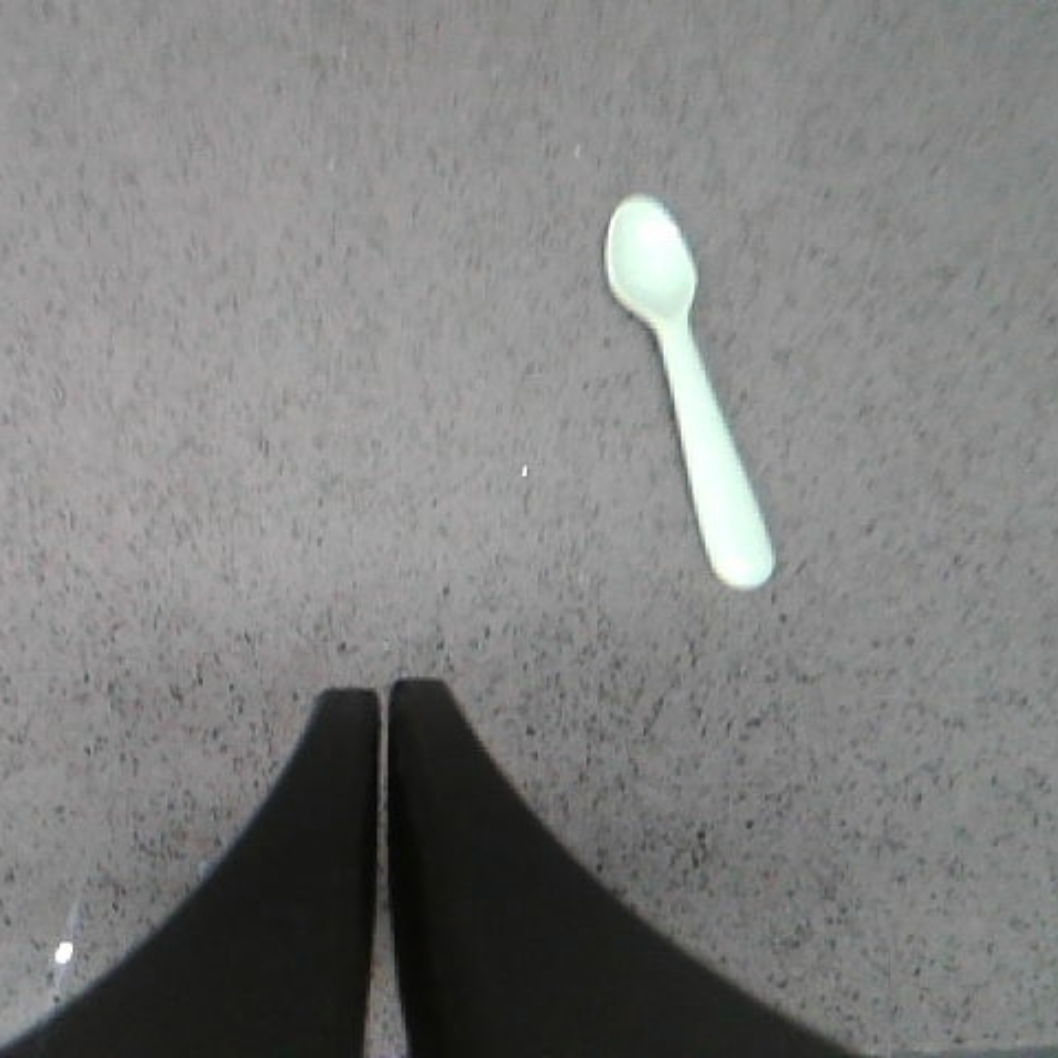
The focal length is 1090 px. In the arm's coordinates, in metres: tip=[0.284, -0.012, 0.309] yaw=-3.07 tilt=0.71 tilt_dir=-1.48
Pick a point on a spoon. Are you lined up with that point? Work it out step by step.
Spoon: at (649, 254)
Where the gripper would land if lowered vertically: (375, 824)
Error right in the picture ≈ 0.103 m
Error up in the picture ≈ 0.207 m
Picture right, in the arm's axes = (cos(yaw), sin(yaw)) = (cos(-3.07), sin(-3.07)) = (-0.997, -0.072)
Picture up, in the arm's axes = (-sin(yaw), cos(yaw)) = (0.072, -0.997)
Move = error right * picture right + error up * picture up = 0.103 * (-0.997, -0.072) + 0.207 * (0.072, -0.997) = (-0.088, -0.214) m
New position = tip + move = (0.284, -0.012) + (-0.088, -0.214) = (0.196, -0.226) m
Length of the move = sqrt((-0.088)^2 + (-0.214)^2) = 0.231 m
Lined up (within 0.02 m)? 0.231 >= 0.02, so no
